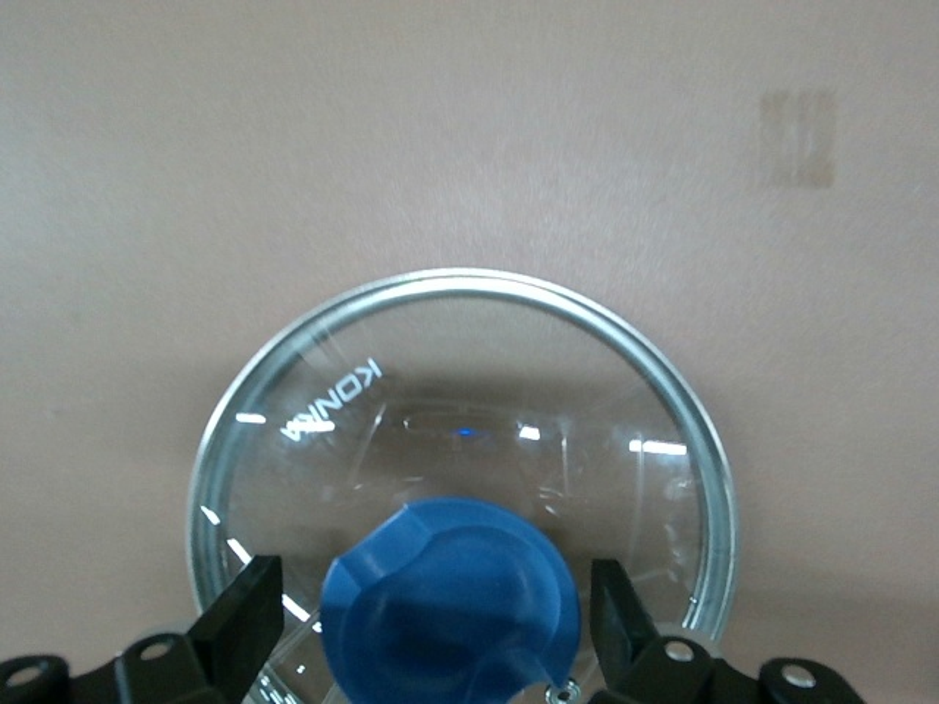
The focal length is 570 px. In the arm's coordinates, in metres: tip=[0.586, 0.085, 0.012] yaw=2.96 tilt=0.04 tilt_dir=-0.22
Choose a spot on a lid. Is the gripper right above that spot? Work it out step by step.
Lid: pixel (493, 387)
Going straight down, the gripper lands at: (438, 573)
Gap right in the image: about 0.016 m
Gap up in the image: about 0.052 m
Image right, in the arm's axes = (cos(yaw), sin(yaw)) = (cos(2.96), sin(2.96)) = (-0.984, 0.181)
Image up, in the arm's axes = (-sin(yaw), cos(yaw)) = (-0.181, -0.984)
Move = gap right * image right + gap up * image up = 0.016 * (-0.984, 0.181) + 0.052 * (-0.181, -0.984) = (-0.025, -0.048) m
New position = tip + move = (0.586, 0.085) + (-0.025, -0.048) = (0.561, 0.037) m
Length of the move = sqrt((-0.025)^2 + (-0.048)^2) = 0.054 m
Lined up (within 0.02 m)? 0.054 >= 0.02, so no
